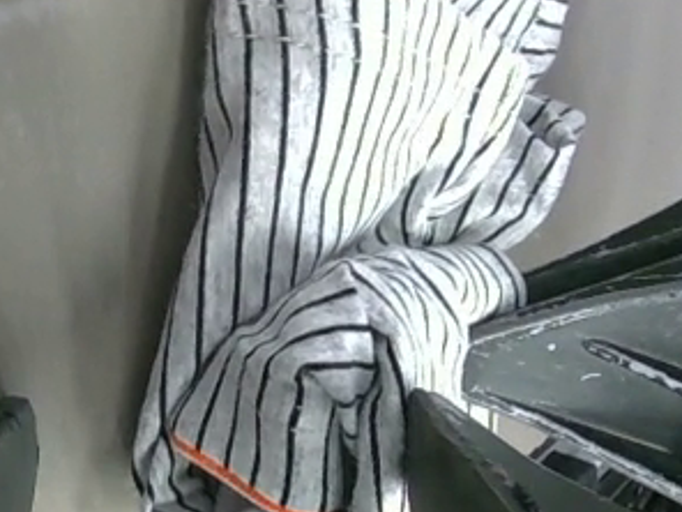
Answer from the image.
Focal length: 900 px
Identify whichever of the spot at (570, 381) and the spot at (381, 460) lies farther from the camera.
The spot at (570, 381)
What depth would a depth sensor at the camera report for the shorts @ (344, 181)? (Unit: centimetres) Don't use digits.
Seventeen centimetres
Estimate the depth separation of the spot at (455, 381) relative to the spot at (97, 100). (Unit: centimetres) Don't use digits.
Three centimetres
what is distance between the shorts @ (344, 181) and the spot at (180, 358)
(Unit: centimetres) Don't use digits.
Four centimetres
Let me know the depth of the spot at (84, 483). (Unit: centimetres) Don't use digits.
Sixteen centimetres
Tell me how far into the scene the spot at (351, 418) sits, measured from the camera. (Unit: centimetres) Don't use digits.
Fifteen centimetres
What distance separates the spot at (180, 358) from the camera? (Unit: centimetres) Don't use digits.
Sixteen centimetres
